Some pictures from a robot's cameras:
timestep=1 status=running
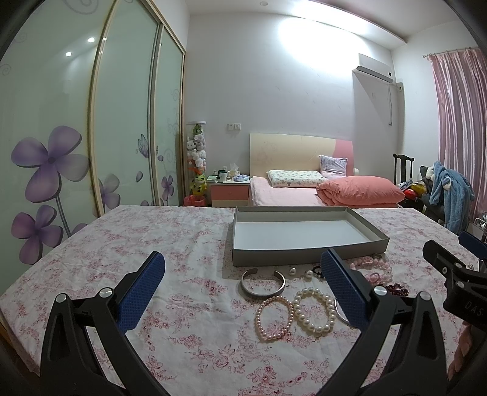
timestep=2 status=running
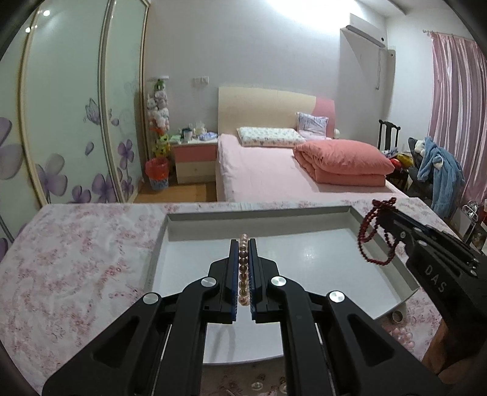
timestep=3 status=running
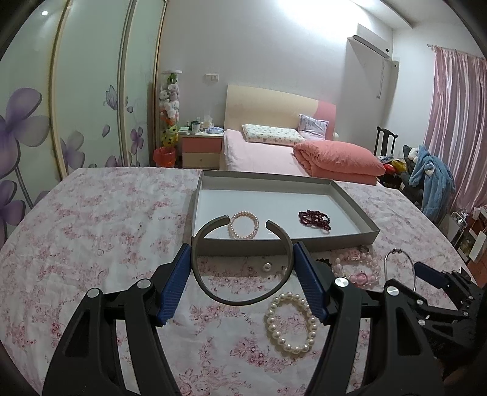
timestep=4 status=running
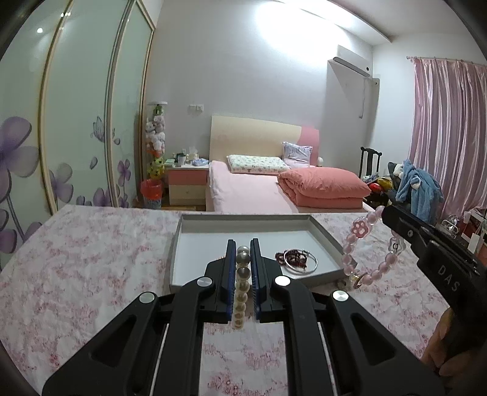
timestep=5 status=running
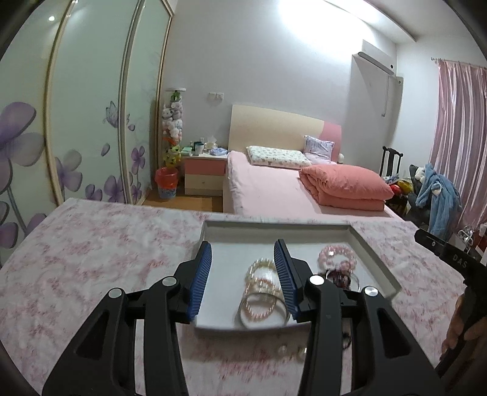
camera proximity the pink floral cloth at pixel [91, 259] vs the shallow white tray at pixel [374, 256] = the pink floral cloth
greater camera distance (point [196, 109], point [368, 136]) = point [368, 136]
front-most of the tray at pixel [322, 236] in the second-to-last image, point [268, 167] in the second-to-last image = the tray at pixel [322, 236] in the second-to-last image
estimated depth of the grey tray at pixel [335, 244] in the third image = 0.27 m
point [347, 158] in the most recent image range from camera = 2.44 m
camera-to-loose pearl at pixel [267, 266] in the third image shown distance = 0.24 m
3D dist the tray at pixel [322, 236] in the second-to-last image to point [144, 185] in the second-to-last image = 1.96 m
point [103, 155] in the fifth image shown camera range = 1.01 m
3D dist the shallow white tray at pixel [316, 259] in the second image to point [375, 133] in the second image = 3.15 m
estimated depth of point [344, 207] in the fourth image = 1.37 m
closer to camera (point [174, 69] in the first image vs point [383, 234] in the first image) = point [383, 234] in the first image
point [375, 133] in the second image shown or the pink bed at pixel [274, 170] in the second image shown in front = the pink bed at pixel [274, 170] in the second image shown
